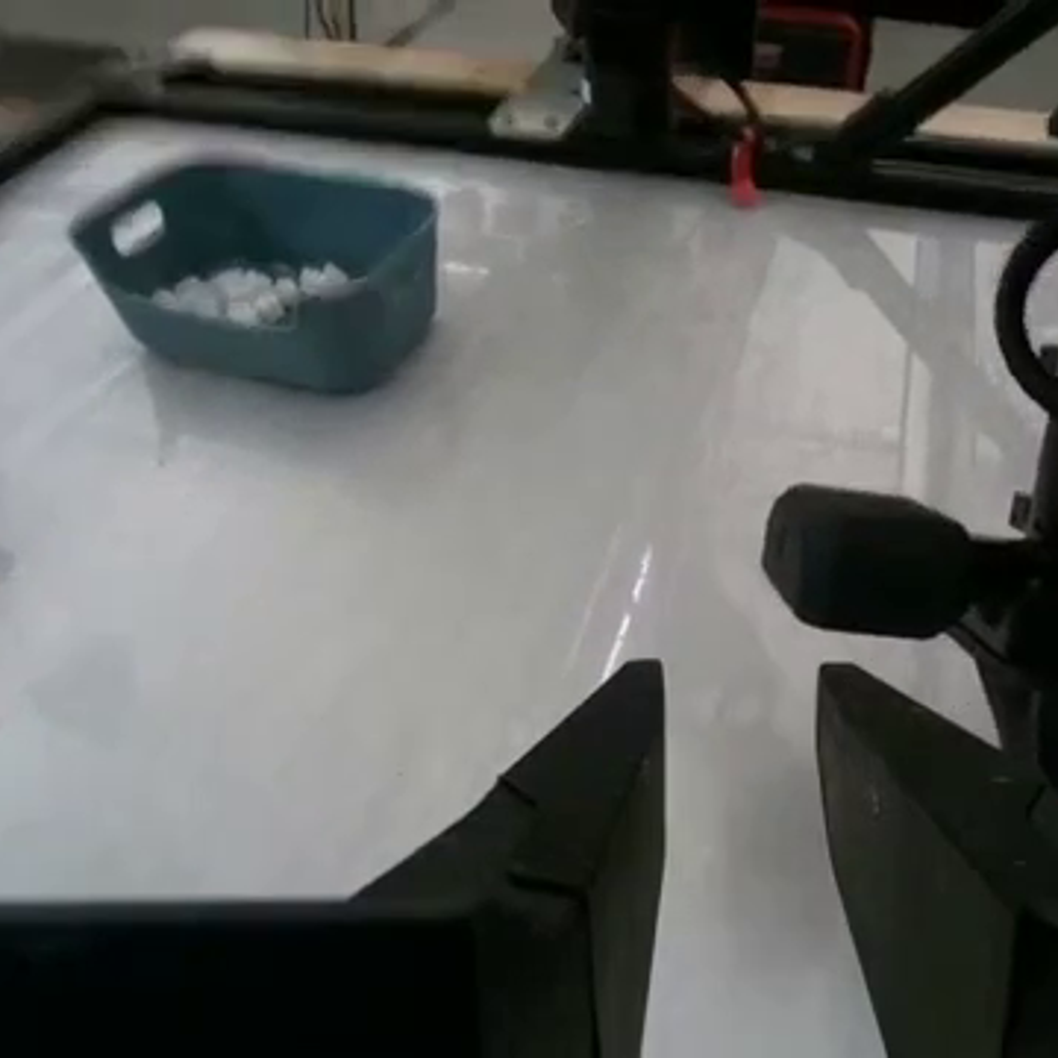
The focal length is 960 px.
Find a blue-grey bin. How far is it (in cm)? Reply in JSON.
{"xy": [216, 216], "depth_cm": 48.0}
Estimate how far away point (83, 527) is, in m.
0.370
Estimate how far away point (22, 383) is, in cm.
43.3
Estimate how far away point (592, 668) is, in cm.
32.7
